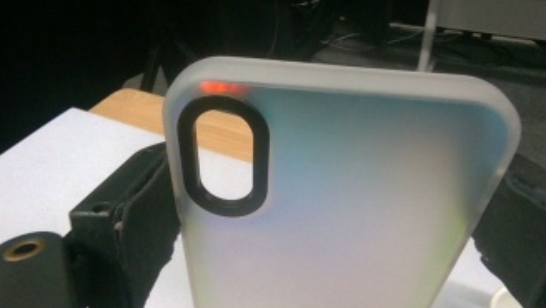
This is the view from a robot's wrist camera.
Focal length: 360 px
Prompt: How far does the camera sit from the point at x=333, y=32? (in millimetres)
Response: The depth is 2058 millimetres.

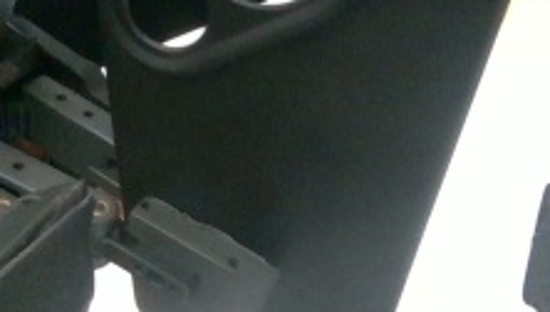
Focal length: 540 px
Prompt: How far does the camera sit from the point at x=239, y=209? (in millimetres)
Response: The depth is 147 millimetres.

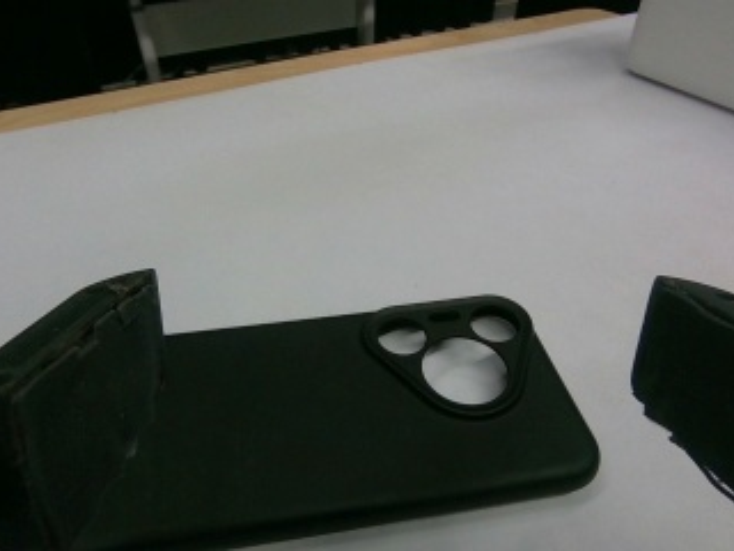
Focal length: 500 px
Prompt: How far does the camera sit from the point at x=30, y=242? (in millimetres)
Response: The depth is 239 millimetres.

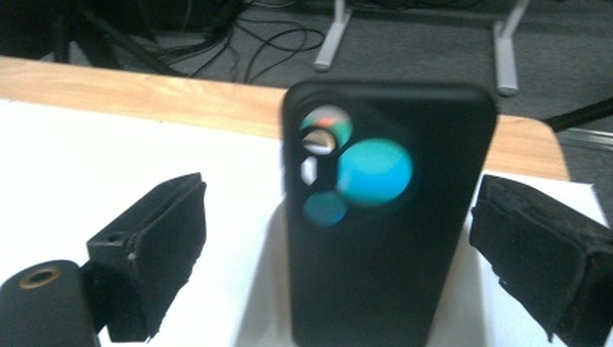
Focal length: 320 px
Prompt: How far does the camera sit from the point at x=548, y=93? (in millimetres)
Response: The depth is 1225 millimetres.

